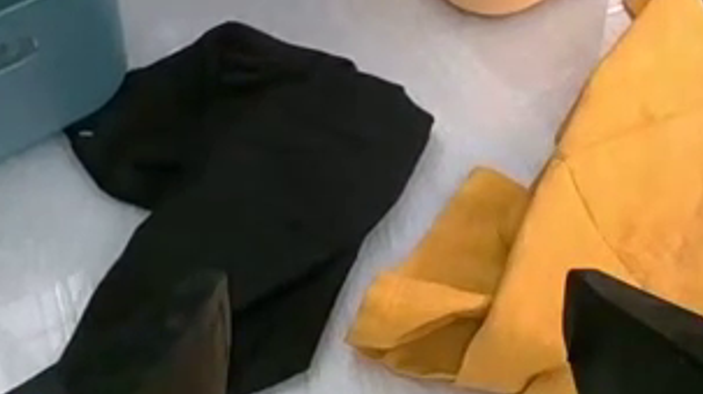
Subtracting the depth of the spot at [451, 311] from that of the spot at [560, 133] gives 8.1 cm.
From the lens, the spot at [497, 5] is about 50.7 cm away.
The straight-line distance between the spot at [344, 75] and the spot at [49, 242] is 19.7 cm.
The spot at [344, 75] appears at a camera distance of 43.3 cm.
